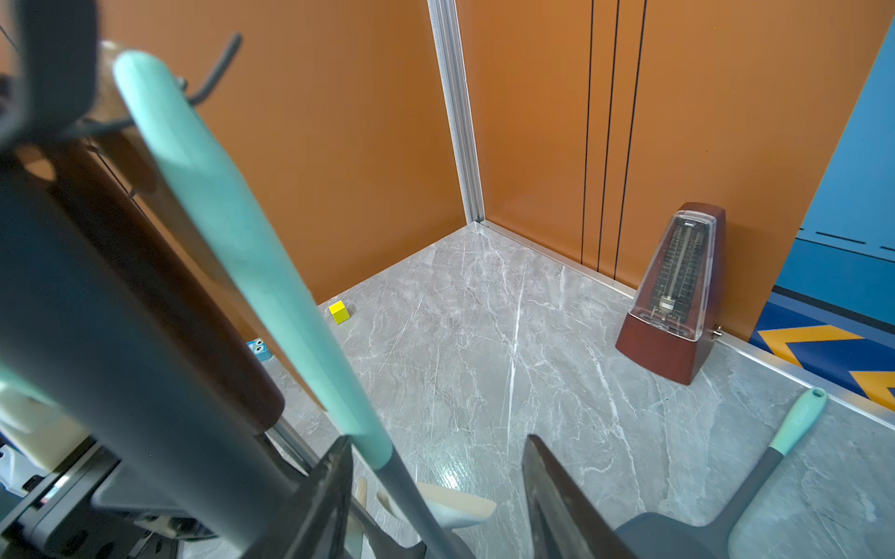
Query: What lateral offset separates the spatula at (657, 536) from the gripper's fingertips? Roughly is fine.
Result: Maybe 195 mm right.
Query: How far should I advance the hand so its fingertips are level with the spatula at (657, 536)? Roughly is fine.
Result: Estimated 91 mm.
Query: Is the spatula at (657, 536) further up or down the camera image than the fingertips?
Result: In the camera image, the spatula at (657, 536) appears further down.
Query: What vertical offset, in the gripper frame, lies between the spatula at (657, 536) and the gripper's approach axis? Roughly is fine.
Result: Shift 235 mm down to line up.
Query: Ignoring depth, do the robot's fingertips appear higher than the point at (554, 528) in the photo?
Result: Yes.
